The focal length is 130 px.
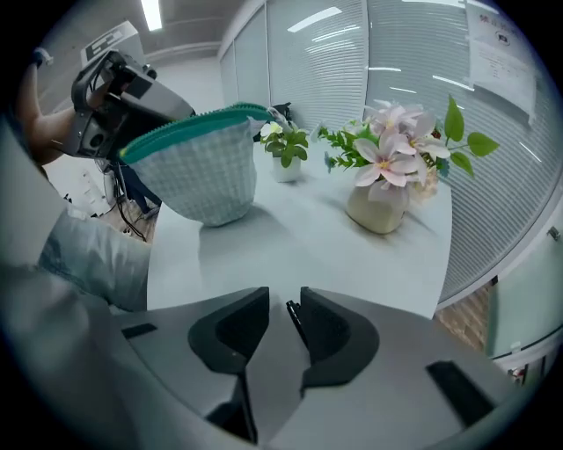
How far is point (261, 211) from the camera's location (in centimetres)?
24.4

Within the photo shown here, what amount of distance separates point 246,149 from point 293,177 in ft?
0.672

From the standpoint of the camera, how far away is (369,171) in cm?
12.7

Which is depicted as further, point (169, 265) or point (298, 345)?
point (169, 265)

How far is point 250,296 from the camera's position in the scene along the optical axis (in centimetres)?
8.8

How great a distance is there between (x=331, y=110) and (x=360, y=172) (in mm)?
967

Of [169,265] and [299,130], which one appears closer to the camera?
[169,265]

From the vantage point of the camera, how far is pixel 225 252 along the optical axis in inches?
6.98

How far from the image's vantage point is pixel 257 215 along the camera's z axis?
0.235 m

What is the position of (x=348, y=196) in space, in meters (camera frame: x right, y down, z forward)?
(0.141, -0.059, 0.275)

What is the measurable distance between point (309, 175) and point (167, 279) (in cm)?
38.1

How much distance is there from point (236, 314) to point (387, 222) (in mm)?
216

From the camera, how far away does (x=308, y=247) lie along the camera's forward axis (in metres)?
0.181

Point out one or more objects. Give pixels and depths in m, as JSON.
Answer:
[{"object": "pouch", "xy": [200, 167], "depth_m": 0.112}, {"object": "vase", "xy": [380, 204], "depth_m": 0.161}]

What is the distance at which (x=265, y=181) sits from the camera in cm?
33.5

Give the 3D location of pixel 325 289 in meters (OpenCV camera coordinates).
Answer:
(0.045, 0.075, 0.137)

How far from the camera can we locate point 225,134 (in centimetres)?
10.0

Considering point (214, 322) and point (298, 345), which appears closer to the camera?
point (214, 322)
